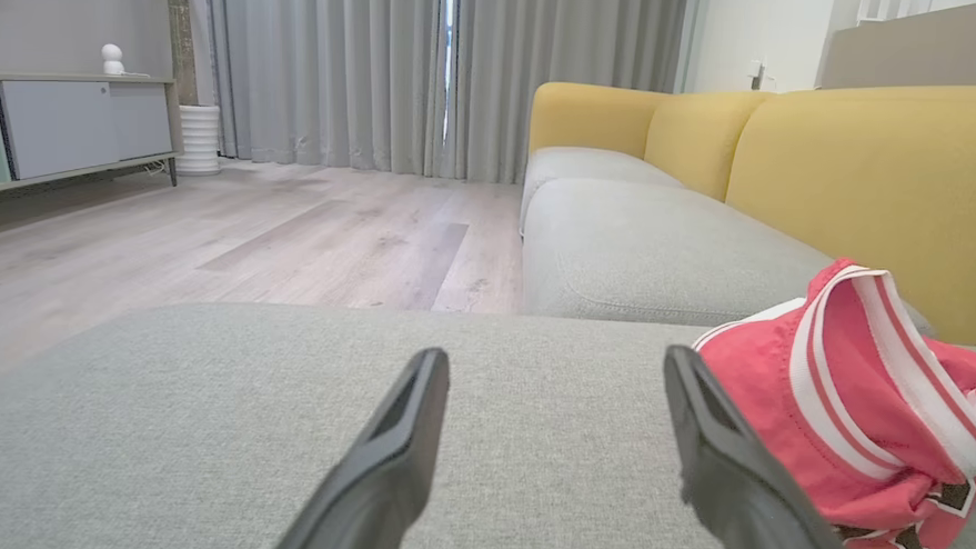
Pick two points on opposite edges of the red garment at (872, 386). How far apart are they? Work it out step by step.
Real span ≈ 14.1 cm
Endpoints: (808, 295), (965, 517)
Span in the image = √((965 − 808)² + (517 − 295)²) = 272 px
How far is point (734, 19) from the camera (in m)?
2.624
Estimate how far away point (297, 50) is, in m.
3.419
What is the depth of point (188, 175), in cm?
290.0
